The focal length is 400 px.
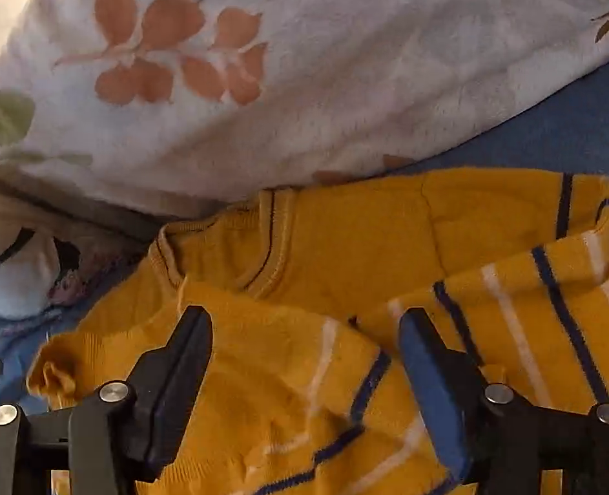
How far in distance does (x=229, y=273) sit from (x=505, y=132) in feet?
0.60

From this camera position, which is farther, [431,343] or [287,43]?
[287,43]

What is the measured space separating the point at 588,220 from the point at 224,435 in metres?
0.19

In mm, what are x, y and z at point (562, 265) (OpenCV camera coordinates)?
(95, 9, 126)

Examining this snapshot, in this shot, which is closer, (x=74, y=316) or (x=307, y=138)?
(x=307, y=138)

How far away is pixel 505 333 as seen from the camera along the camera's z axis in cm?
13.5

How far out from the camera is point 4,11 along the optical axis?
12.7cm

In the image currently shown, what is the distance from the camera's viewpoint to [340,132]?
0.618ft

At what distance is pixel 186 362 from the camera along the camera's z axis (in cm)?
9.5

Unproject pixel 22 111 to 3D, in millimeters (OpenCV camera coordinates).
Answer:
(-141, -64, 153)

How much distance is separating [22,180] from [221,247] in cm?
19.5

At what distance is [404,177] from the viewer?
0.656ft

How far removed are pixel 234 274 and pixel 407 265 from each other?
0.11 meters

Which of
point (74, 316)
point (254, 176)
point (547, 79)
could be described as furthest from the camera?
point (74, 316)

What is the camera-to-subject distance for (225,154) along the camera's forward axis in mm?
202

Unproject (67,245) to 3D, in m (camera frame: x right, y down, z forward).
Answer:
(-0.225, 0.003, 0.332)

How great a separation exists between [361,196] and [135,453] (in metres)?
0.17

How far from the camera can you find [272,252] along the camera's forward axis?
233mm

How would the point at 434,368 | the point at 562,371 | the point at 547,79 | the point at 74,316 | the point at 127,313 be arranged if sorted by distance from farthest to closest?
1. the point at 74,316
2. the point at 127,313
3. the point at 547,79
4. the point at 562,371
5. the point at 434,368

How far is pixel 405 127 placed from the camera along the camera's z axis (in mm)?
188

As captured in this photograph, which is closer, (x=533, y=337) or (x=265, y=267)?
(x=533, y=337)

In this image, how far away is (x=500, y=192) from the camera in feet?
0.54
